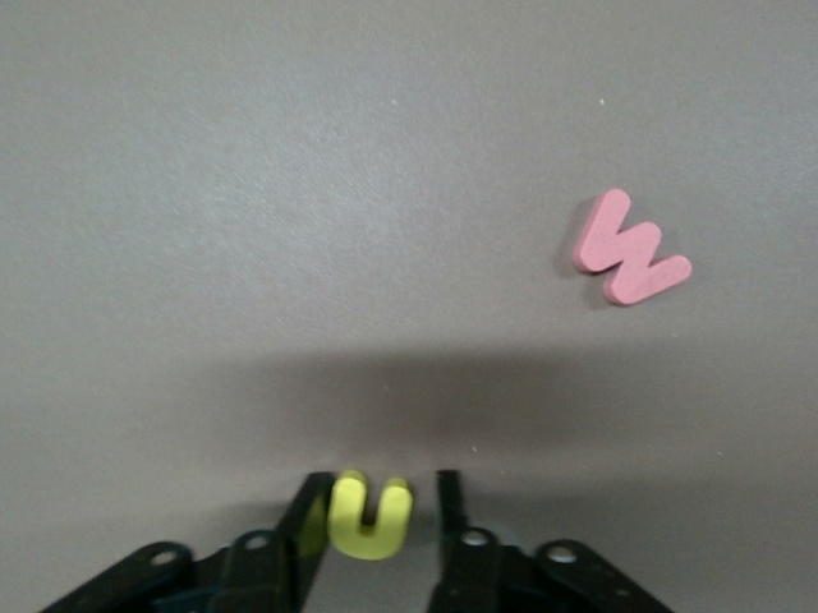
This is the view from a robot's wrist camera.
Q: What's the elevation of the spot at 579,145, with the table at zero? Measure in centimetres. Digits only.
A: 0.0
